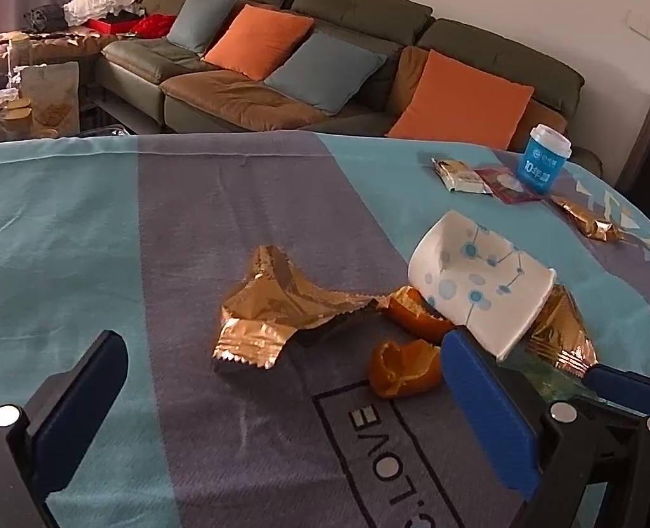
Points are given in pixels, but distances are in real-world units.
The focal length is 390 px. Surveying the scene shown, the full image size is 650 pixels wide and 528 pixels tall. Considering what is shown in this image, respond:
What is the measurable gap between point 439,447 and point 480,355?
0.288 feet

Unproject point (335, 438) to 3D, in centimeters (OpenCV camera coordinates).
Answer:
(0.6, 7.4, 15.3)

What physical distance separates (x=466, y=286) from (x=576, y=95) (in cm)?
148.8

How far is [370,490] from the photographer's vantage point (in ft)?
0.452

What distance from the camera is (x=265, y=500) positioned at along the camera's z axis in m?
0.124

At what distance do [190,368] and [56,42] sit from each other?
2.280 m

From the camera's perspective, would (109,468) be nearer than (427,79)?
Yes

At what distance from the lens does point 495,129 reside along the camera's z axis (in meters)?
1.168

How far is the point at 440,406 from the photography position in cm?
17.8

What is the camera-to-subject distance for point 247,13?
5.213 feet

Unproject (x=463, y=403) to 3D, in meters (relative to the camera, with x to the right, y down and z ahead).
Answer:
(0.038, 0.039, 0.098)

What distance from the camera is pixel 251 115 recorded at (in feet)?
3.974

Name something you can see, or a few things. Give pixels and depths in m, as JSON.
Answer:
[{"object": "cup", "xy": [482, 281], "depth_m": 0.193}]

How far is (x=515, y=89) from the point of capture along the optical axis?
1136 millimetres

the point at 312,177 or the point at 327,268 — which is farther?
the point at 312,177

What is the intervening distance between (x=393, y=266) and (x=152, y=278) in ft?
0.485

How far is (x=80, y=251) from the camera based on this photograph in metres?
0.183

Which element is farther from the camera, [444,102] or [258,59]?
[258,59]
